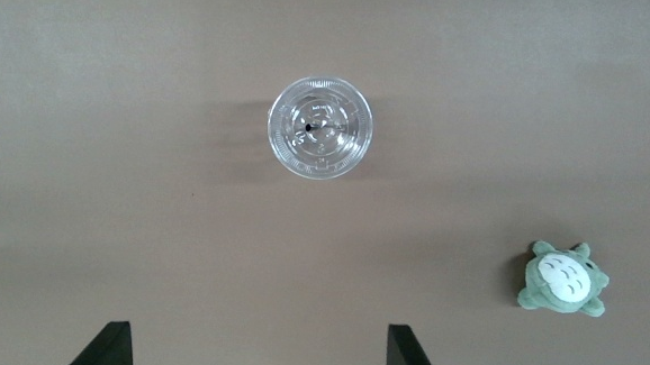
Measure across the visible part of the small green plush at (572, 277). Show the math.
Physical size ≈ 11.4 cm
Edges: (525, 272), (609, 282)
Size in the image = √((609 − 525)² + (282 − 272)²) = 85 px
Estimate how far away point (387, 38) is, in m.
0.536
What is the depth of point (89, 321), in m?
0.598
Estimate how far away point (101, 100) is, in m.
0.542
